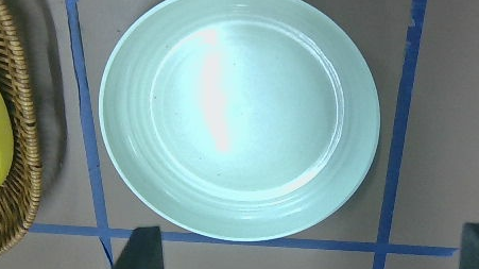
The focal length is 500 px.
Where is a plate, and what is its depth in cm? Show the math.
Location: (239, 105)
Opposite edges: (99, 113), (378, 113)
Size in pixels = 378 - 99 = 279 px
Physical size: about 19.5 cm
Distance from the camera = focal length * physical size / size in pixels = 500 * 19.5 / 279 = 34.9 cm
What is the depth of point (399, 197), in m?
0.395
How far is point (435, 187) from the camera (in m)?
0.390
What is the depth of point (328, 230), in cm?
41.2
